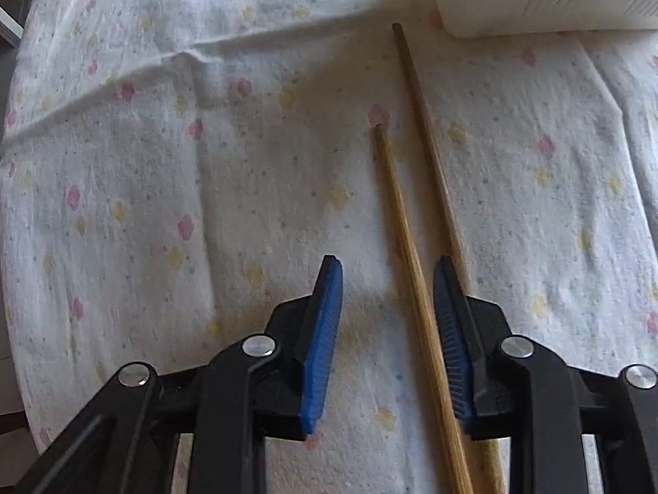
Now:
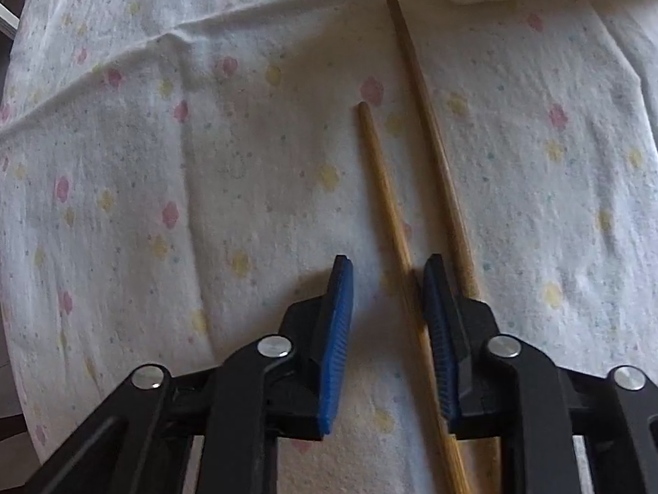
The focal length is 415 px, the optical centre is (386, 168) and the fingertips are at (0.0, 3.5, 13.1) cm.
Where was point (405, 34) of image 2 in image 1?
[409, 64]
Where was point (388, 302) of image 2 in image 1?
[392, 311]
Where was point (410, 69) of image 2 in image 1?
[414, 97]
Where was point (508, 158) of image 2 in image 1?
[501, 183]
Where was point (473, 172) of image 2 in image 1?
[469, 195]
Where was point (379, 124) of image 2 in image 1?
[390, 147]
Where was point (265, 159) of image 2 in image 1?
[278, 178]
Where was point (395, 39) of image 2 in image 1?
[400, 68]
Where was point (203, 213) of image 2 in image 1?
[218, 227]
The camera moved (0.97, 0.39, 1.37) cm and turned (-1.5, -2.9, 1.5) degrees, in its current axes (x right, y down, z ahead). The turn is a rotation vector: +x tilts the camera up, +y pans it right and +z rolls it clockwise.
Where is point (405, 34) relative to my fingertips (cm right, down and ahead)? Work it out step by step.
Match in image 1: (409, 64)
Lens distortion: small
With the camera's turn undone = (409, 64) rotated by (1.5, 2.9, -1.5) degrees = (427, 51)
Disparity in x = 427 - 405 = 22 px
Pixels from centre = 427 - 386 = 41 px
Depth = (focal length * move right - pixels from centre * move ahead) / disparity = (415 * 0.97 - 41 * 1.37) / 22 = (402.55 - 56.17) / 22 = 346.38 / 22 = 15.7 cm
Right of the camera: about 0.8 cm
Down from the camera: about -5.3 cm
Offset = (right, down, depth) - fingertips = (0.8, -5.3, 15.7) - (0.0, 3.5, 13.1) = (0.8, -8.8, 2.6) cm
Between the fingers? no
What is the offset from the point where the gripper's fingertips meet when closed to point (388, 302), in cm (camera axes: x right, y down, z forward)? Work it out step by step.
Match in image 1: (392, 311)
Lens distortion: small
With the camera's turn undone = (392, 311) rotated by (1.5, 2.9, -1.5) degrees = (416, 299)
Disparity in x = 416 - 388 = 28 px
Pixels from centre = 416 - 386 = 30 px
Depth = (focal length * move right - pixels from centre * move ahead) / disparity = (415 * 0.97 - 30 * 1.37) / 28 = (402.55 - 41.1) / 28 = 361.45 / 28 = 12.9 cm
Right of the camera = (x - centre x) * depth / focal length = (388 - 386) * 12.9 / 415 = 0.1 cm
Down from the camera = (y - centre y) * depth / focal length = (302 - 168) * 12.9 / 415 = 4.2 cm
Offset = (right, down, depth) - fingertips = (0.1, 4.2, 12.9) - (0.0, 3.5, 13.1) = (0.1, 0.7, -0.2) cm
Between the fingers? yes
